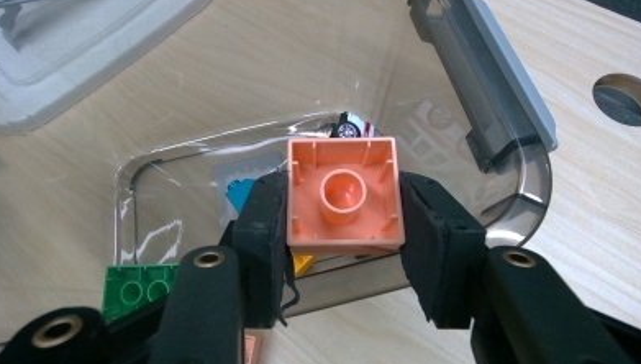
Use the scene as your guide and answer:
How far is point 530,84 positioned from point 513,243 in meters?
0.08

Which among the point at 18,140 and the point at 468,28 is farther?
the point at 18,140

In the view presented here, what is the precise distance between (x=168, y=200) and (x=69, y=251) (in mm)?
74

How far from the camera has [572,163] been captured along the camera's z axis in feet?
0.86

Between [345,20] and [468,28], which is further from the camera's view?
[345,20]

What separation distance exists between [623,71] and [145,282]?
38.9 centimetres

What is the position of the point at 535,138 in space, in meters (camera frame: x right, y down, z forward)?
(0.073, -0.015, 0.123)

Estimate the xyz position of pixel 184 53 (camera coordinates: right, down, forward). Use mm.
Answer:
(-120, -113, 308)

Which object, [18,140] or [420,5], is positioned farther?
[18,140]

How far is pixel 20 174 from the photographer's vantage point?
0.27 m

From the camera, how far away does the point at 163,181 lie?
0.853ft

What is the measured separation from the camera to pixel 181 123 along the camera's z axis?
0.28 m

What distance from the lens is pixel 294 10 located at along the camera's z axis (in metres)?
0.32

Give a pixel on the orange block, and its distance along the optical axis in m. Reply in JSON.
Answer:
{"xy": [343, 195], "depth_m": 0.102}

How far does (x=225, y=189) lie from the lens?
256 millimetres

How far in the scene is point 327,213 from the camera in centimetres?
9.4

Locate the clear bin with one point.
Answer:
[509, 184]

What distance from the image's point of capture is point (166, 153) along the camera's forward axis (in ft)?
0.88

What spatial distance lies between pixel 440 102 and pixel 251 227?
0.13 meters
